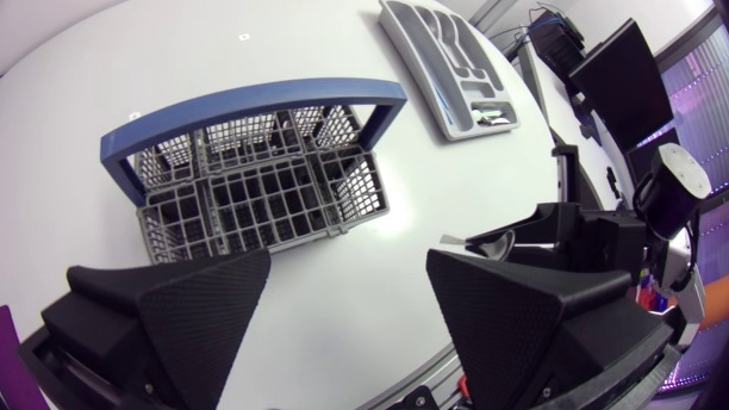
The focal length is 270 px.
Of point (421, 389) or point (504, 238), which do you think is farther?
point (421, 389)

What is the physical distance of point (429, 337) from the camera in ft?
1.205

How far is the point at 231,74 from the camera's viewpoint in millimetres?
351

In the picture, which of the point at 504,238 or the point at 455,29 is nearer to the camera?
the point at 504,238

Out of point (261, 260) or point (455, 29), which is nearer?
point (261, 260)

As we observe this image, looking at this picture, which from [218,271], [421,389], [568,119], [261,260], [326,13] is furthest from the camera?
[568,119]

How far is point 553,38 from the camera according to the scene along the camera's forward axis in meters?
0.824

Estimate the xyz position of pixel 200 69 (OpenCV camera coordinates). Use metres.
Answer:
(-0.259, -0.212, 0.332)

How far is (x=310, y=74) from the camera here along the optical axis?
406 mm

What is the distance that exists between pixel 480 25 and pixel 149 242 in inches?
41.10

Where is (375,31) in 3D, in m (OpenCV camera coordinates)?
(0.030, -0.377, 0.503)

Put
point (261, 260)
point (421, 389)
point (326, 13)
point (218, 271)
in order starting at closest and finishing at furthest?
point (218, 271) < point (261, 260) < point (421, 389) < point (326, 13)

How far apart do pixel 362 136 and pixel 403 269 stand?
211 millimetres

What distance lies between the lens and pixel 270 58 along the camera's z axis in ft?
1.265

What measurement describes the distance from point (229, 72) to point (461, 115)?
438mm

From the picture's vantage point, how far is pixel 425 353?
0.359m

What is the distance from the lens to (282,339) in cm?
29.2

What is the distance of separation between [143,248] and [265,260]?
269 millimetres

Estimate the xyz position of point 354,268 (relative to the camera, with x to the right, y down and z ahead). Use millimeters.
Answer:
(-13, 85, 352)

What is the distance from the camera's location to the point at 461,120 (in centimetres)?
50.2

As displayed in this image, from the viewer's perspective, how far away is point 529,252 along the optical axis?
0.182 meters

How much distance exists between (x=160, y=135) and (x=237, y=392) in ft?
1.017

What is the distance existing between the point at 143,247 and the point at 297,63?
370 mm
